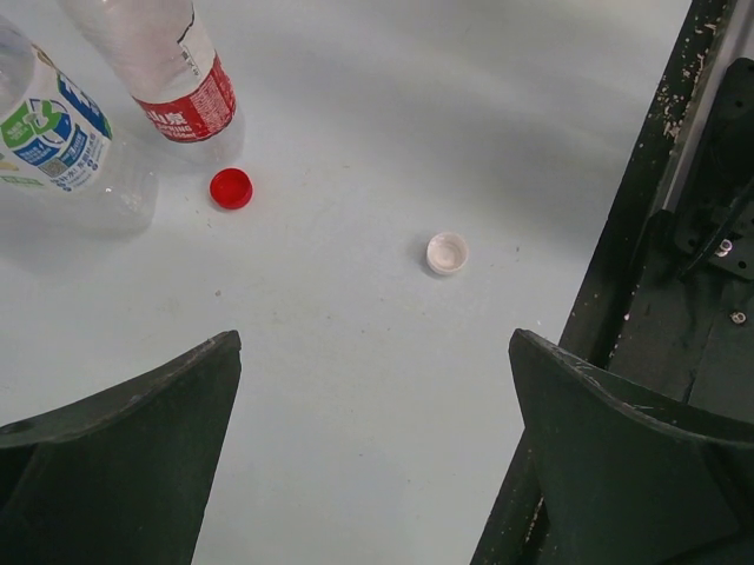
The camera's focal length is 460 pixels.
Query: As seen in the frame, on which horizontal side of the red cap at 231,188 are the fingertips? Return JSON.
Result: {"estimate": "right"}
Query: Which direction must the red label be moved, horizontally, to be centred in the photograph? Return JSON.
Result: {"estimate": "right"}
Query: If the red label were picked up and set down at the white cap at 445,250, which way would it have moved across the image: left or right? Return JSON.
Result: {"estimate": "right"}
